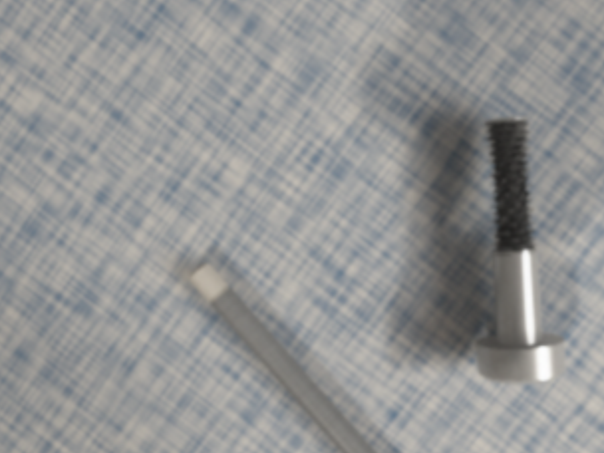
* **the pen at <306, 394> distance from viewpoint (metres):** 0.197
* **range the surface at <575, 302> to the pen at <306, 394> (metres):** 0.078
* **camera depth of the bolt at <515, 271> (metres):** 0.176
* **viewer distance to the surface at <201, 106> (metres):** 0.206
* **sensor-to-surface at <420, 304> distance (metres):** 0.198
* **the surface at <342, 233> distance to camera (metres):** 0.200
